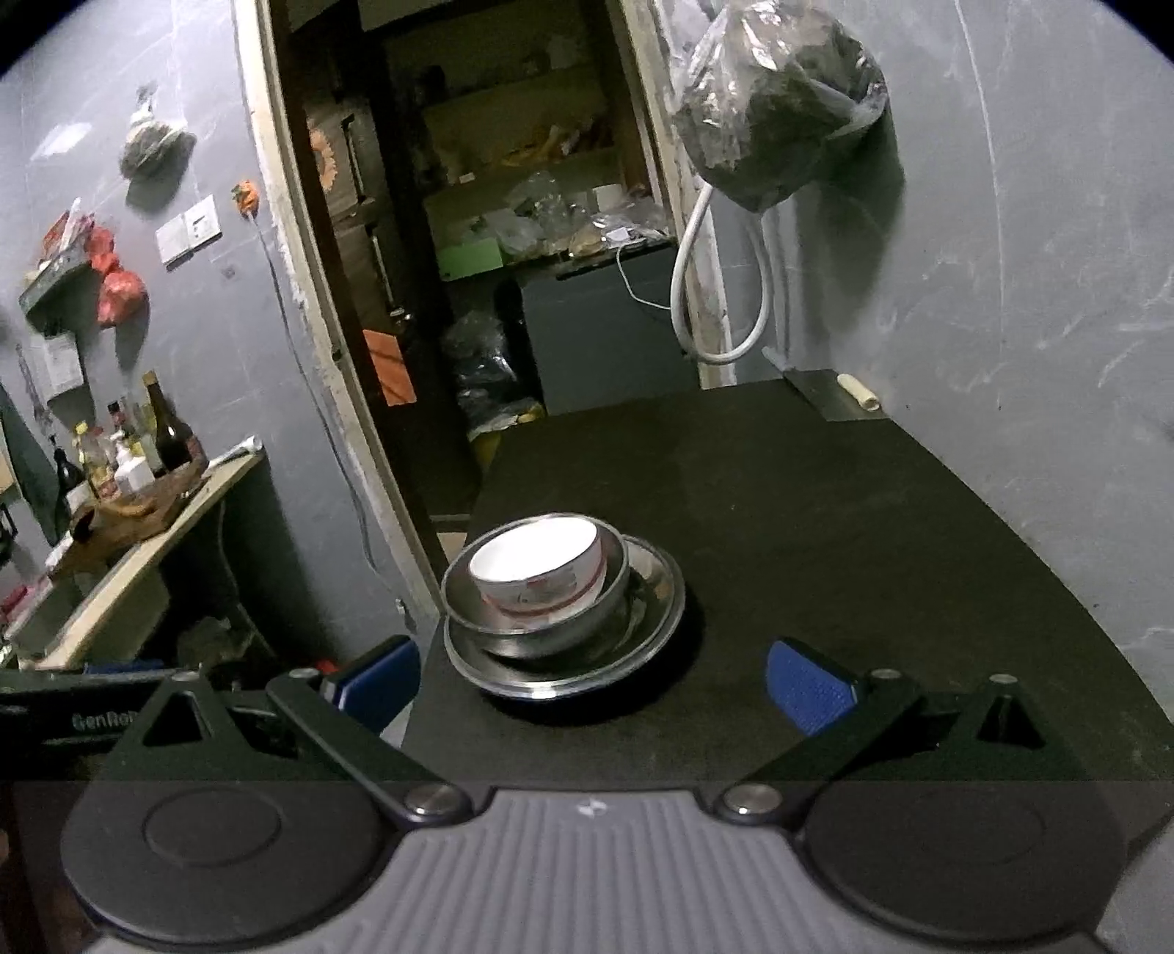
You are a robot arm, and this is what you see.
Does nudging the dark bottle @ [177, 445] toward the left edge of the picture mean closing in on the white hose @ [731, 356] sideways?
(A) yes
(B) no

B

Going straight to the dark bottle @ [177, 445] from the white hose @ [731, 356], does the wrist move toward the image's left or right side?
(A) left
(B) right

A

